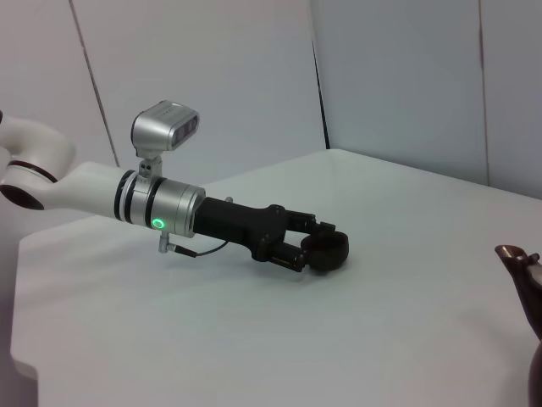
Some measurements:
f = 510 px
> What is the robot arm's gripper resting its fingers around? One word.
Cup
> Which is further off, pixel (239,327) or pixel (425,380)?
pixel (239,327)
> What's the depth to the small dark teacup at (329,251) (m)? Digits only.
0.529
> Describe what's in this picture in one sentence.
A white robot arm with a wrist-mounted camera and black gripper holds a small dark cup over a white table, with part of a dark, spouted pot at the right edge.
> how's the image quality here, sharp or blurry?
Slightly soft and grainy
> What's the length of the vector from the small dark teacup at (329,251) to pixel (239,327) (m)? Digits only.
0.125
